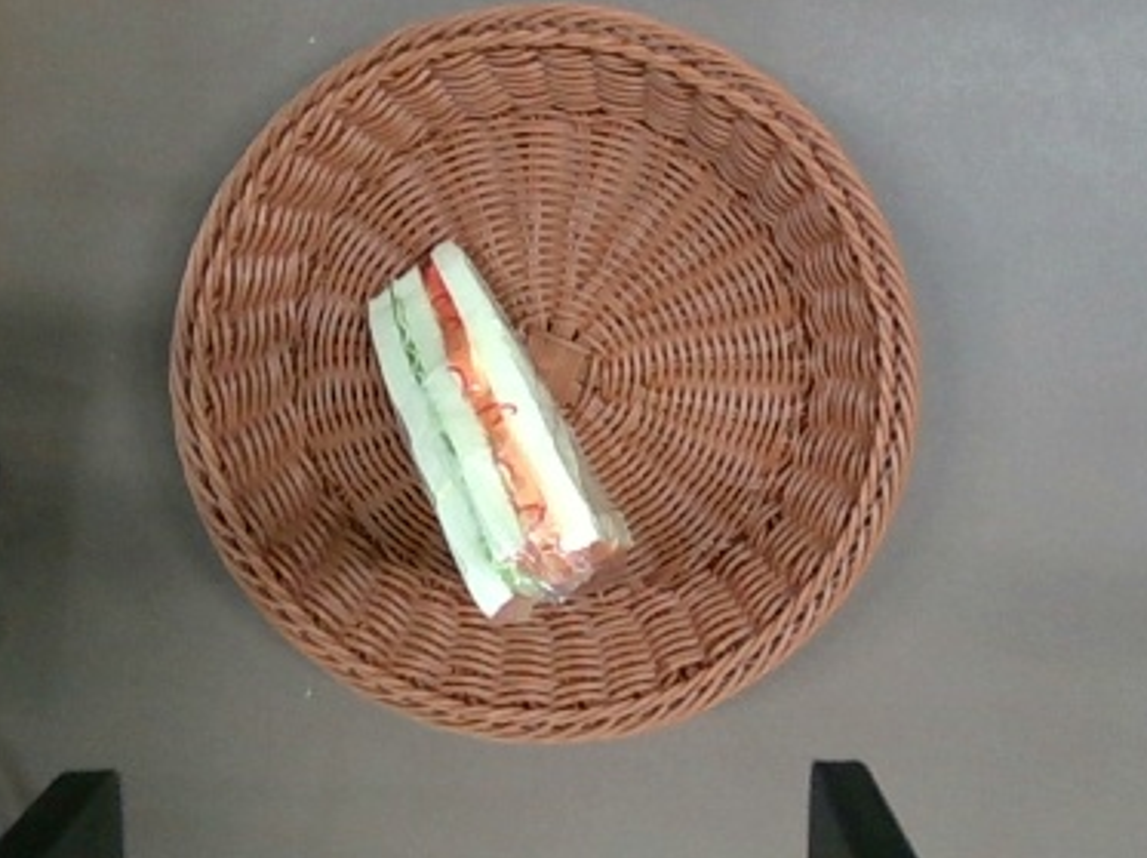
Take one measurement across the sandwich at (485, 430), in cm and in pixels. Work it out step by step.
True span ≈ 5.4 cm
Edge pixels: (419, 469), (549, 394)
Span in pixels = √((549 − 419)² + (469 − 394)²) = 150 px
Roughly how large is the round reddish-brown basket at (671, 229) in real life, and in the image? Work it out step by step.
True span ≈ 29.0 cm
Edge pixels: (173, 373), (914, 373)
Span in pixels = 914 − 173 = 741 px
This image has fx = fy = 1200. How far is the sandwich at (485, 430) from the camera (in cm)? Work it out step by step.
Depth = focal length × true span / span in pixels = 1200 × 5.4 / 150 = 43.2 cm
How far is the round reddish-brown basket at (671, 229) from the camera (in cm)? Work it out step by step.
Depth = focal length × true span / span in pixels = 1200 × 29.0 / 741 = 47.0 cm
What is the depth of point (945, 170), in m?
0.51
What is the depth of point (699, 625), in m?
0.50
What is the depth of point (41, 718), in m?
0.54
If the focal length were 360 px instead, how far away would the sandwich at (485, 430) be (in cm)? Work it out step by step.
Depth = focal length × true span / span in pixels = 360 × 5.4 / 150 = 13.0 cm
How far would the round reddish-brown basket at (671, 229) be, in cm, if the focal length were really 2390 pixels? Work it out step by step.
Depth = focal length × true span / span in pixels = 2390 × 29.0 / 741 = 93.5 cm
